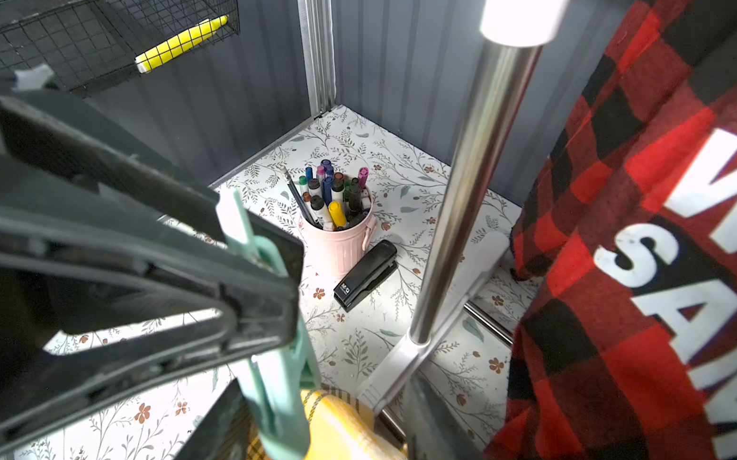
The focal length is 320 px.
**Question:** depth of the pale clothespin @ <286, 417>
Reply in plain English.
**Answer:** Close to 3.2 inches.

**Question:** Depth estimate for the spot at <295, 360>, please. Reply in plain English.
**Answer:** The depth is 3.2 inches.

**Question:** Camera-to-spot at <48, 426> range? Reply in plain English.
**Answer:** Somewhere near 2.4 inches.

**Question:** Is the spot at <643, 90> less than 6.6 inches from the camera? Reply YES or NO.
**Answer:** NO

**Question:** How far off is the spot at <677, 21> from whoever took this picture? Reply in plain English.
**Answer:** About 8.1 inches from the camera.

